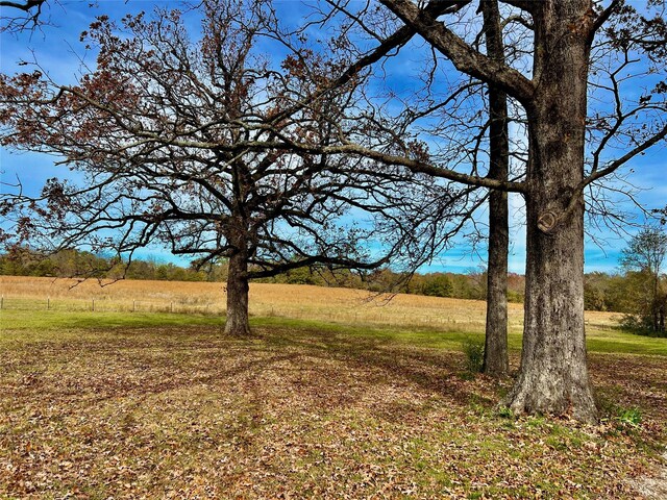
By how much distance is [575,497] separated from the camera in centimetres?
432

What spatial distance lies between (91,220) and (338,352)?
32.6 feet

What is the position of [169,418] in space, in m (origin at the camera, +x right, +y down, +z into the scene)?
(-2.60, 2.67, 6.56)

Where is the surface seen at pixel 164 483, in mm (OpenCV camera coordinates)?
(-1891, 2612, 4617)

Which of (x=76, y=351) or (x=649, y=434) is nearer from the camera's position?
(x=649, y=434)

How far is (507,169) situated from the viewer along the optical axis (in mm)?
10484

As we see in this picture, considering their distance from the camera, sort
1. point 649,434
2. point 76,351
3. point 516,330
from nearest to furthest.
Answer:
point 649,434 < point 76,351 < point 516,330

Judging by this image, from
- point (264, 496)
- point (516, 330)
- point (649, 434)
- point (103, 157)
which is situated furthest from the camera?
point (516, 330)

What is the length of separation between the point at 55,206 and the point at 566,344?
1433 cm

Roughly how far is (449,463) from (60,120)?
502 inches

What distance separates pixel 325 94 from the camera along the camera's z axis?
346 inches

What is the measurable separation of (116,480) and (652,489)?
5.99 meters

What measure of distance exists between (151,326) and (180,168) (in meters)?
9.45

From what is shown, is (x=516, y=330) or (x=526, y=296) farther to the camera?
(x=516, y=330)

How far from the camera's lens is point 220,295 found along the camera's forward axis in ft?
151

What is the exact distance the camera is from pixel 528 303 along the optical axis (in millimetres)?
6598

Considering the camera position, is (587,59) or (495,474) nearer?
(495,474)

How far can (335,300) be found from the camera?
47.3m

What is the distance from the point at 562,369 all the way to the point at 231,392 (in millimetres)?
5796

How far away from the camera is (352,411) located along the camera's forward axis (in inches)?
275

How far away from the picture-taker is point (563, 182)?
6426 mm

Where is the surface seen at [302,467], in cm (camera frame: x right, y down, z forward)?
(-37, 260, 495)

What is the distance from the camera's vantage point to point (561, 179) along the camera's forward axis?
21.1 ft
